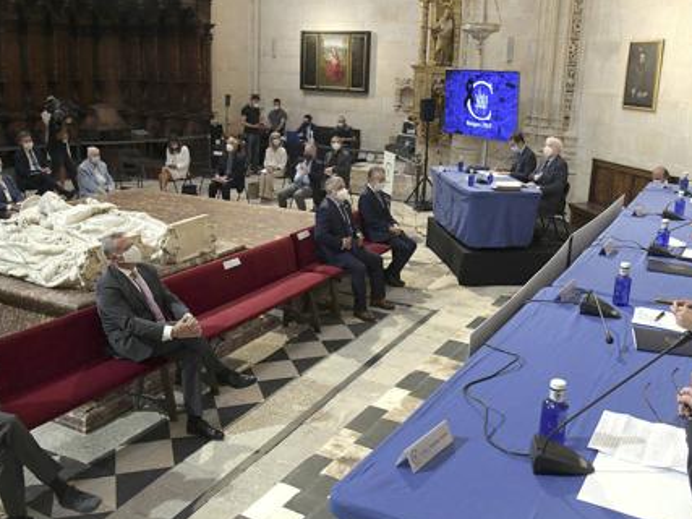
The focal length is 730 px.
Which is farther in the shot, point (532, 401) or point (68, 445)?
point (68, 445)

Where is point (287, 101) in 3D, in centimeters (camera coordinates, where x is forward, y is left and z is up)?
(1742, 138, 375)

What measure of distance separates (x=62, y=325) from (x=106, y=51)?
12285mm

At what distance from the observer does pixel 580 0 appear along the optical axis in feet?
37.4

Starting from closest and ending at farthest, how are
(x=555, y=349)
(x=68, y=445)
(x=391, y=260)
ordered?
(x=555, y=349), (x=68, y=445), (x=391, y=260)

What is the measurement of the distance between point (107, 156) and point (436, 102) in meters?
6.52

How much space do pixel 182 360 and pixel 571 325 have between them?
8.67 ft

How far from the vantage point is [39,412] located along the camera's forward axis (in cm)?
419

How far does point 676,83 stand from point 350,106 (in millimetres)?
7937

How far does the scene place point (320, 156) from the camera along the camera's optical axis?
51.6 feet

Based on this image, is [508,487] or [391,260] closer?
[508,487]

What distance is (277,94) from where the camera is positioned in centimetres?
1756

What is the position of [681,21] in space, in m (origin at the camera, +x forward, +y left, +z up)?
(9.82, -4.54, 3.21)

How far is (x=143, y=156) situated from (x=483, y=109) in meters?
7.26

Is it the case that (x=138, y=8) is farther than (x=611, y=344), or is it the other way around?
(x=138, y=8)

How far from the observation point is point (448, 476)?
240 cm

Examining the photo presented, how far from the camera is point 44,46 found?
14499mm

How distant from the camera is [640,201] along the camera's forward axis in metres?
7.34

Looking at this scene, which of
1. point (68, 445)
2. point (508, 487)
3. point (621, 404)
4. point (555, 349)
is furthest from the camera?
point (68, 445)

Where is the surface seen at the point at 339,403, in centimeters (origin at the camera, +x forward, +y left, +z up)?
(541, 5, -107)

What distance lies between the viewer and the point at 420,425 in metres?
2.74

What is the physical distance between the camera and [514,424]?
274 centimetres

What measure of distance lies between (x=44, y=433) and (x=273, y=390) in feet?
5.39
